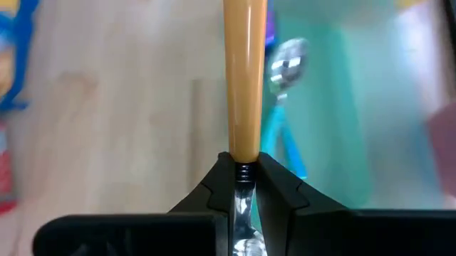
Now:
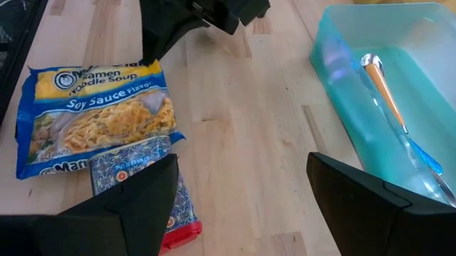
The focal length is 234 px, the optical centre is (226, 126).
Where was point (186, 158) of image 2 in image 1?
[27, 122]
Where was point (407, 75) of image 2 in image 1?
[331, 64]
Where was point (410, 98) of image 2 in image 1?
[320, 91]
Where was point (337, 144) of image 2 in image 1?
[215, 131]
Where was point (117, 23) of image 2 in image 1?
out of view
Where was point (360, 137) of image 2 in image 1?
hidden
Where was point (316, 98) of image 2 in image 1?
[214, 73]
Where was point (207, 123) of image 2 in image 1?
[67, 83]
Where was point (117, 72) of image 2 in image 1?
out of view
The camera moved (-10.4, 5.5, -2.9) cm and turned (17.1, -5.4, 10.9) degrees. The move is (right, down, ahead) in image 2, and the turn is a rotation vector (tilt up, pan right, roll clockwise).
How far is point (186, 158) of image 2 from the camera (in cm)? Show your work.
In image 1: (27, 122)
Lens distortion: small
Without the rotation = (27, 122) rotated by (-17.1, 5.4, -10.9) degrees = (61, 227)
Disparity in x = 61 - 186 = -125 px
Pixels from centre = 61 - 226 = -165 px
Depth = (focal length * move right - pixels from centre * move ahead) / disparity = (234 * (-10.4) - (-165) * (-2.9)) / (-125) = (-2433.6 - 478.5) / (-125) = -2912.1 / (-125) = 23.3 cm
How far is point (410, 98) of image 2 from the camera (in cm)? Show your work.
In image 1: (320, 91)
Lens distortion: small
Without the rotation = (320, 91) rotated by (-17.1, 5.4, -10.9) degrees = (343, 141)
Disparity in x = 343 - 410 = -67 px
Pixels from centre = 343 - 226 = 117 px
Depth = (focal length * move right - pixels from centre * move ahead) / disparity = (234 * (-10.4) - 117 * (-2.9)) / (-67) = (-2433.6 - (-339.3)) / (-67) = -2094.3 / (-67) = 31.3 cm
